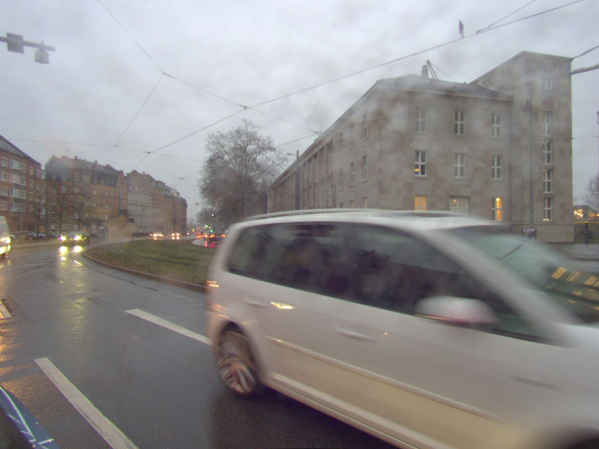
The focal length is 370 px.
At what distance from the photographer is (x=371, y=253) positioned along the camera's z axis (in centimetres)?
254

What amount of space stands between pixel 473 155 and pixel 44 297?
30.7 meters

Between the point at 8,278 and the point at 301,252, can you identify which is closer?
the point at 301,252

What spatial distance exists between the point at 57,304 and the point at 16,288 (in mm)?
3380

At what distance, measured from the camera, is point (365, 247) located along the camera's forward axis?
2.62 metres

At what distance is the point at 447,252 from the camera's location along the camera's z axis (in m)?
2.21

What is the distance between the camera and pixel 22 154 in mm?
80842

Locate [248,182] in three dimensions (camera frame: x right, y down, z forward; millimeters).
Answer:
(-7641, -6168, 56125)

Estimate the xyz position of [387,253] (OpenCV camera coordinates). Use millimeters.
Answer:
(616, 197, 2600)

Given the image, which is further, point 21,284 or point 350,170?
point 350,170

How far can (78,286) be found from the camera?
10.4m

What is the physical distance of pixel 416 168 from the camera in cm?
3447

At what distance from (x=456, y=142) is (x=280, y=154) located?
103 ft

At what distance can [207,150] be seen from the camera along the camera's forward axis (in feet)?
167

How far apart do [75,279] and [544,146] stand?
3431cm

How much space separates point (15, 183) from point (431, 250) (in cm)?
9243

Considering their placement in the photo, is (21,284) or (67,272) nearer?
(21,284)

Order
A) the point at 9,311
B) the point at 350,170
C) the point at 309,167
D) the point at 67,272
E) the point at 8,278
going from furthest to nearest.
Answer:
1. the point at 309,167
2. the point at 350,170
3. the point at 67,272
4. the point at 8,278
5. the point at 9,311

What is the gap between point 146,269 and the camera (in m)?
13.8

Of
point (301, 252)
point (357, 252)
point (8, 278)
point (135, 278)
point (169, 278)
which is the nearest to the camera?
point (357, 252)

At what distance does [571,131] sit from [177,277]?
34.6 m

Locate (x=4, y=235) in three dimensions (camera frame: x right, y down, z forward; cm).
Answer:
(-1741, 62, 2269)

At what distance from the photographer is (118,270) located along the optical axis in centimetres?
1375
